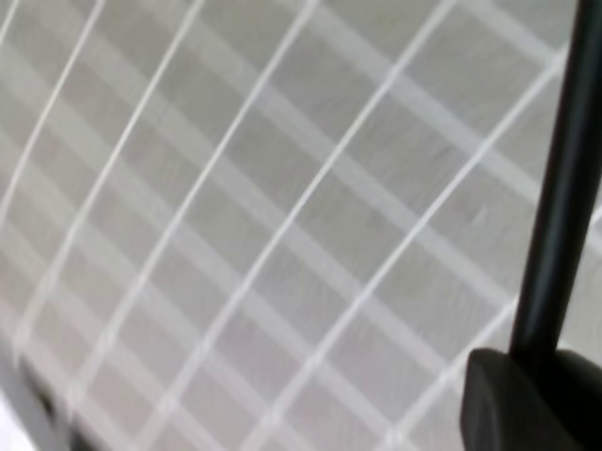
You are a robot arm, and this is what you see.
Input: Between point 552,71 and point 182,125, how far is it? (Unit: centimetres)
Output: Approximately 17.1 cm
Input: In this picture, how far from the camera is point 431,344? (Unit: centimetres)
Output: Approximately 25.4 cm
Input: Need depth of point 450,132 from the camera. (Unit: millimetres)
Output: Approximately 244 mm
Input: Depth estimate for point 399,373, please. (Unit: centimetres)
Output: Approximately 26.0 cm
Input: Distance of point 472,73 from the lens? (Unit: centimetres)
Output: Approximately 23.9 cm
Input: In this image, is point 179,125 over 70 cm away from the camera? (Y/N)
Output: N
